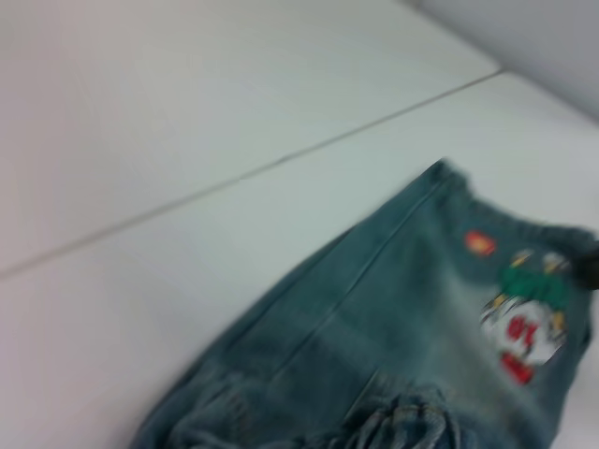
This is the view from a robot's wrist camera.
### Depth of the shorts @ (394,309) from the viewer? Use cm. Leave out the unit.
42.2

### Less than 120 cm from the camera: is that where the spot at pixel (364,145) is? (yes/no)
yes

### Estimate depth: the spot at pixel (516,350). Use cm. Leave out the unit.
42.7

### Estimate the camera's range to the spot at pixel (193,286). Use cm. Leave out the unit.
39.9

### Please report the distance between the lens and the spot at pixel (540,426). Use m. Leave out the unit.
0.383

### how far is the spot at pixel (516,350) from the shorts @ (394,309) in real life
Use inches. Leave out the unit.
3.8

